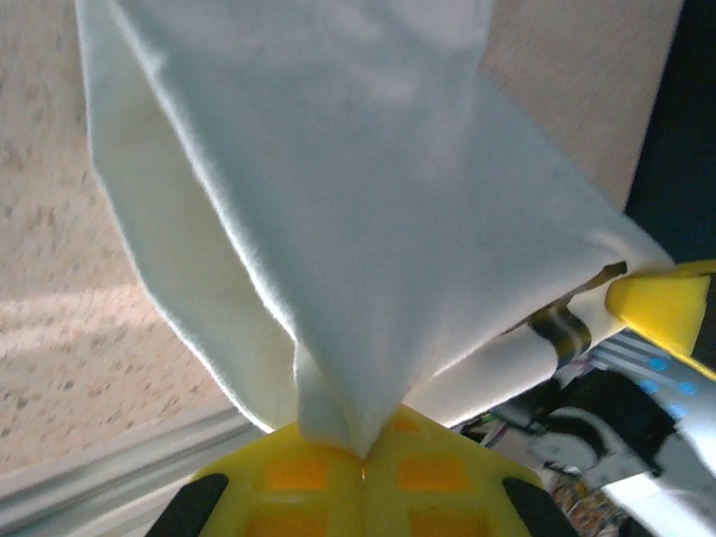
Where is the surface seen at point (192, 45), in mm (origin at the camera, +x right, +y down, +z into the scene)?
(-58, -78, 151)

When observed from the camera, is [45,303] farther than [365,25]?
No

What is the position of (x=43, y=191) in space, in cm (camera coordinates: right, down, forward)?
(-11.5, -2.8, 15.8)

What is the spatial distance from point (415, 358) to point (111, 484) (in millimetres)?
188

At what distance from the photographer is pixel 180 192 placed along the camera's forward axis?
0.172m

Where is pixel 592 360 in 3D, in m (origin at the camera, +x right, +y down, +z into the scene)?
(0.359, 0.142, 0.662)

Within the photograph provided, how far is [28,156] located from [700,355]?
0.274 meters

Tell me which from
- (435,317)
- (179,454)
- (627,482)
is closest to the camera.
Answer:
(435,317)

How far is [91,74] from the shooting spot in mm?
152

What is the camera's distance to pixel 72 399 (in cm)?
18.6

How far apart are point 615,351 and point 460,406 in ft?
2.027

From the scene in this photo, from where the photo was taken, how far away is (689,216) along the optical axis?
54.4 cm

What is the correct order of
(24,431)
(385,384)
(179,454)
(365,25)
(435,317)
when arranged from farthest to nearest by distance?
(179,454) → (365,25) → (24,431) → (435,317) → (385,384)

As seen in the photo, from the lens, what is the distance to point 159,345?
20.5 centimetres

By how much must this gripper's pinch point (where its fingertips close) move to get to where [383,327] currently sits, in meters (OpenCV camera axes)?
(0.005, -0.019, 0.017)

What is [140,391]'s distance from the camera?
8.11 inches

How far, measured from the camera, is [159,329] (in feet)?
0.666

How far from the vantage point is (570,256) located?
0.599 feet

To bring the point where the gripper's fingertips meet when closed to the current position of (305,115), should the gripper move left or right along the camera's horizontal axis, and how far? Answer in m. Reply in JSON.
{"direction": "left", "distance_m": 0.022}

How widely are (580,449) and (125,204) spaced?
356 millimetres

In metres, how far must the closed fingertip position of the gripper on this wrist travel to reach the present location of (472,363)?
0.059

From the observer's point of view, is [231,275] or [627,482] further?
[627,482]

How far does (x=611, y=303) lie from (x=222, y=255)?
0.589ft

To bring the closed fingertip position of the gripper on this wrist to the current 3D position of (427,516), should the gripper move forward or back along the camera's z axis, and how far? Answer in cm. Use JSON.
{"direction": "back", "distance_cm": 3.6}

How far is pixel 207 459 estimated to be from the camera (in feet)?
0.798

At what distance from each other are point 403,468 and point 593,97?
464mm
